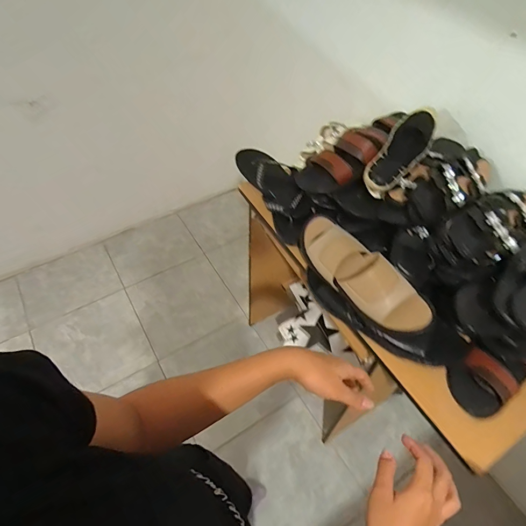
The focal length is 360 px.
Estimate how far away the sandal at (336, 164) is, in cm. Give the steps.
Opposite edges: (302, 189), (381, 130)
True size ~ 21.8 cm
Size in pixels = sqrt((381 - 302)**2 + (189 - 130)**2) = 99 px
Depth = focal length * true size / size in pixels = 360 * 21.8 / 99 = 79.3 cm
